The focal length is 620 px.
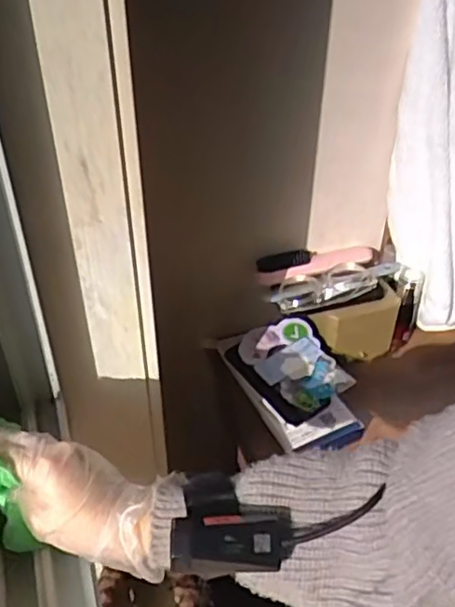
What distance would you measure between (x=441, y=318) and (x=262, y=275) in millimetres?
287

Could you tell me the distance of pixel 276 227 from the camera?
2.997 ft

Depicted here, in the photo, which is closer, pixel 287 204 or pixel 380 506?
pixel 380 506

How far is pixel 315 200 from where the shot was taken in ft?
2.986

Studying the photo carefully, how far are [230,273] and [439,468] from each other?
634 mm

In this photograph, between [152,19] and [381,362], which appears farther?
[381,362]

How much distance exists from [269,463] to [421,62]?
62.2cm

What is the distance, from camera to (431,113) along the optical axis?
83.3cm

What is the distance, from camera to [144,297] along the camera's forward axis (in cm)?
59.7

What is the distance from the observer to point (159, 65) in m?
0.629

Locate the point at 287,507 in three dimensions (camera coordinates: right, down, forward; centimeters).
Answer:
(4.1, 13.7, 41.9)

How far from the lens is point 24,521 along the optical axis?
447mm

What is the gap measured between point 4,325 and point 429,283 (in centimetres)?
64.6

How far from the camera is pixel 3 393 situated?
1.880 ft

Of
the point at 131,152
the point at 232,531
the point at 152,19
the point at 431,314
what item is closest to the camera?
the point at 232,531

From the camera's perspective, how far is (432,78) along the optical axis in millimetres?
831

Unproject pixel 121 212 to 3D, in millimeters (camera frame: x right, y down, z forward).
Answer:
(-90, -78, 529)

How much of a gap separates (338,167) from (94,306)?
459mm

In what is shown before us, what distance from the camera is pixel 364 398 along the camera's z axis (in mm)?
900

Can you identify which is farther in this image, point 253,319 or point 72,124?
point 253,319

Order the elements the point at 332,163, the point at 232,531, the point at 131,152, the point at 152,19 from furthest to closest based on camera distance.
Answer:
the point at 332,163
the point at 152,19
the point at 131,152
the point at 232,531

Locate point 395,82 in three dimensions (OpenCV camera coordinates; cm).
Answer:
(28.0, -36.8, 103.6)

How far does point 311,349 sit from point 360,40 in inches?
16.82
